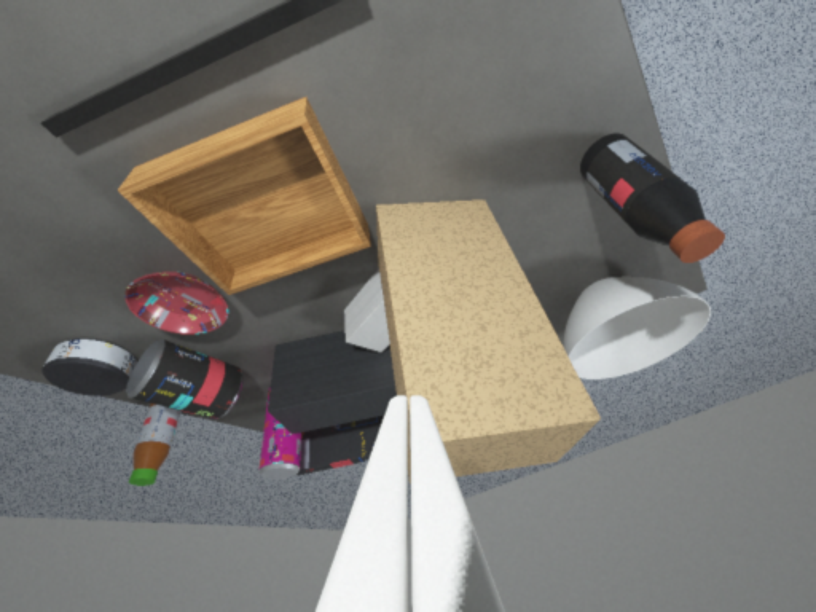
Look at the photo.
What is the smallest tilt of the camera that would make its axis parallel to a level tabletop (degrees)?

41°

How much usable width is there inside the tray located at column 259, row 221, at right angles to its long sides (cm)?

11.6 cm

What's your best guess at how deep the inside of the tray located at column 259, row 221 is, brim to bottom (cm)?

3.1 cm

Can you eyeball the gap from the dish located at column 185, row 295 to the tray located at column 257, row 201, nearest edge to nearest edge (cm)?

2.1 cm

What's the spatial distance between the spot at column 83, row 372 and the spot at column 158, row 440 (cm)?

14.2 cm

